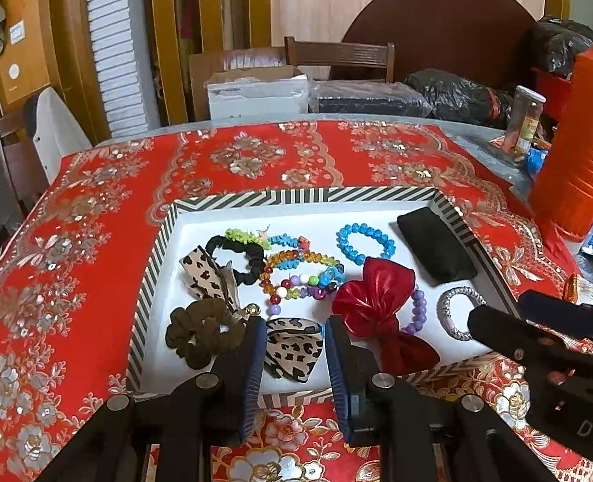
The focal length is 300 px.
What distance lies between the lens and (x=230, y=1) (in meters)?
0.862

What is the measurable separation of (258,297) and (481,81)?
135.9 cm

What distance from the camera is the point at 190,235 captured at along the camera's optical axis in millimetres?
333

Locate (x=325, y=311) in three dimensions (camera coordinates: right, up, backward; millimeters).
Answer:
(26, -63, -261)

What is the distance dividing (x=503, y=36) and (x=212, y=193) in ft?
4.638

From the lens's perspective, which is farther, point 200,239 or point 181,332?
point 200,239

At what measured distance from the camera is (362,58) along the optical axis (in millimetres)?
885

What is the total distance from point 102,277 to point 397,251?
336 mm

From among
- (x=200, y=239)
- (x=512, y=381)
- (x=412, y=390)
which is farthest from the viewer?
(x=200, y=239)

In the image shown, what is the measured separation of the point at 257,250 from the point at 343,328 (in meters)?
0.197

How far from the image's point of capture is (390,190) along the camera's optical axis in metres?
0.349

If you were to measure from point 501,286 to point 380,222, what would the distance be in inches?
6.48

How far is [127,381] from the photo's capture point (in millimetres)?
168

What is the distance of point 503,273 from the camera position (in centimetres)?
29.1

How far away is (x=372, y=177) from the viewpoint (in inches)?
17.25

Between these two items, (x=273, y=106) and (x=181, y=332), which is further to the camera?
(x=273, y=106)

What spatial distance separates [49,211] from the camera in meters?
0.389

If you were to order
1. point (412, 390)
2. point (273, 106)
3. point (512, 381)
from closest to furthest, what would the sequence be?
1. point (412, 390)
2. point (512, 381)
3. point (273, 106)

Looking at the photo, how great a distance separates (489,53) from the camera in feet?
2.988

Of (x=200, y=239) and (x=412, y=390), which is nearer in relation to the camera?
(x=412, y=390)

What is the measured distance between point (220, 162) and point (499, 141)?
0.696 metres

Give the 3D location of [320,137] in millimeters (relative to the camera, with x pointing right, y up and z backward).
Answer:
(46, 199, -547)

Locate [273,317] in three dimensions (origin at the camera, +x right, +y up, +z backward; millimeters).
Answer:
(-21, -67, -254)
